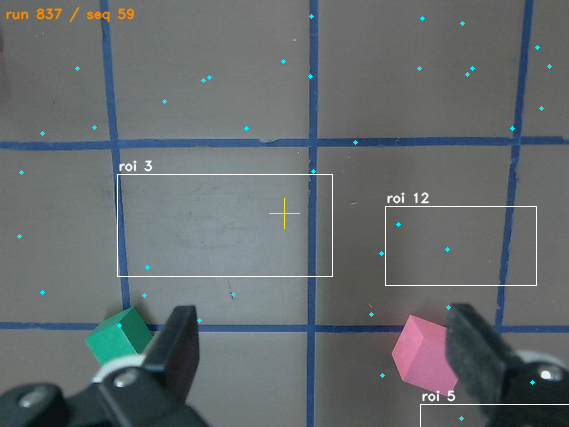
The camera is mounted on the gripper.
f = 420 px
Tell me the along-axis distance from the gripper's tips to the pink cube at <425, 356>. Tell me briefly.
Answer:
280 millimetres more.
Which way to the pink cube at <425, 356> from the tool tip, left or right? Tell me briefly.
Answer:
I'd say right.
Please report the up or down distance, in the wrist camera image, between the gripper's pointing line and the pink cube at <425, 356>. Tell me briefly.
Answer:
It's 184 millimetres down.
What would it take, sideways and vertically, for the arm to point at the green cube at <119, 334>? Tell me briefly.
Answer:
Adjust 218 millimetres left and 167 millimetres down.
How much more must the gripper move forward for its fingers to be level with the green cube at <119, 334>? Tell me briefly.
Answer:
About 291 millimetres, forward only.
